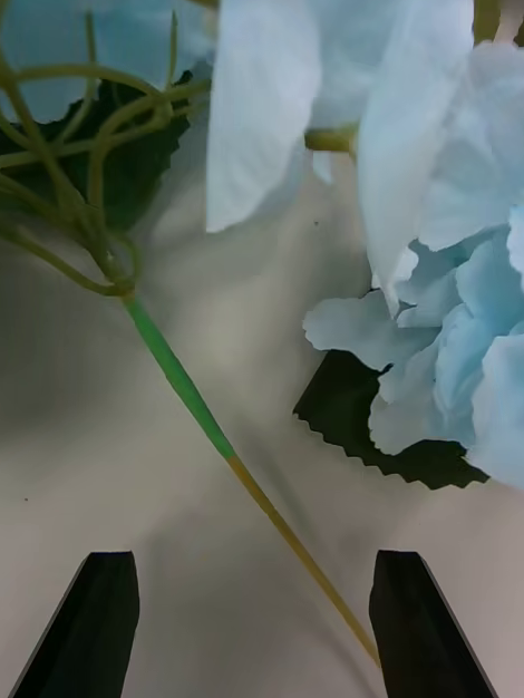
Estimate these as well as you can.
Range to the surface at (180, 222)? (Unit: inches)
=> 5.4 in
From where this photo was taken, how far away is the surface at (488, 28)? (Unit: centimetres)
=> 17.0 cm
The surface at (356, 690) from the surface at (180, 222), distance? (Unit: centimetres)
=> 17.5 cm
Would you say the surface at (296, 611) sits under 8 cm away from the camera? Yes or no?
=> no
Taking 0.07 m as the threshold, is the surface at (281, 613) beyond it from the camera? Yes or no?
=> yes
